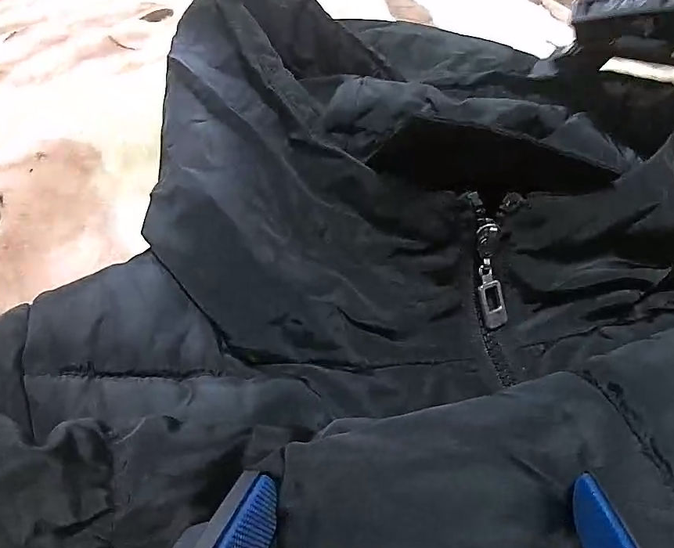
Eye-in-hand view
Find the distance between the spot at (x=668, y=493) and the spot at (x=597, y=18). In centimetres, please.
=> 20.6cm.
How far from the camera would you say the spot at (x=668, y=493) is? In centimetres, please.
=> 9.3cm.
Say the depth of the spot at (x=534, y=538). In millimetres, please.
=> 88mm.
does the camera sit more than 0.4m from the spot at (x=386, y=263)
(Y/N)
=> N.
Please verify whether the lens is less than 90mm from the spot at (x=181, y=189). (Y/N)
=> N.
